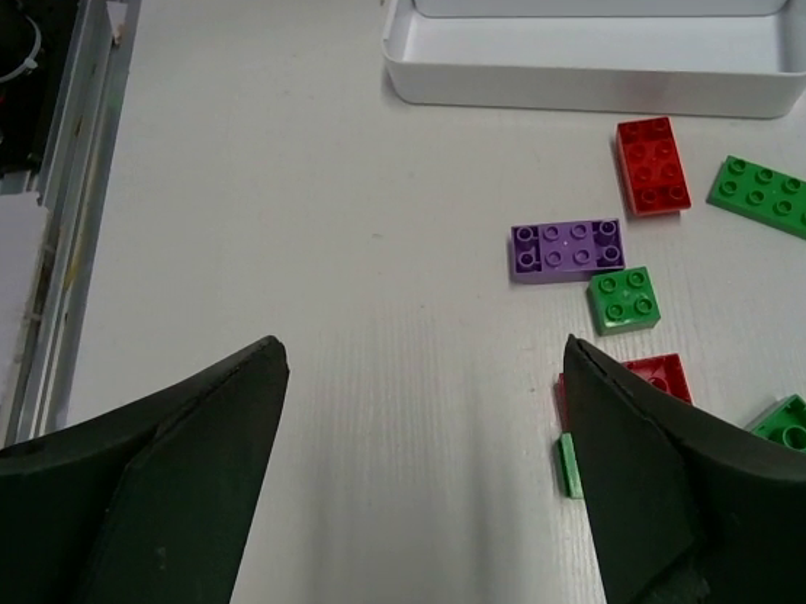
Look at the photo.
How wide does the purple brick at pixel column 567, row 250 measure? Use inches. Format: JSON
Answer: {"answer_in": 1.4}
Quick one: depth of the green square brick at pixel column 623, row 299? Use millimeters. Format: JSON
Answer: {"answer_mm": 318}
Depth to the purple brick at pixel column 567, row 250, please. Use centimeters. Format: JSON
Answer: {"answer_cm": 33.1}
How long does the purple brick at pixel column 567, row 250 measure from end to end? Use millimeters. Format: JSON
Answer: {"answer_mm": 67}
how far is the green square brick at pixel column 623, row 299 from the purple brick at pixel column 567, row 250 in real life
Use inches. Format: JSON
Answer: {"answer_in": 1.7}
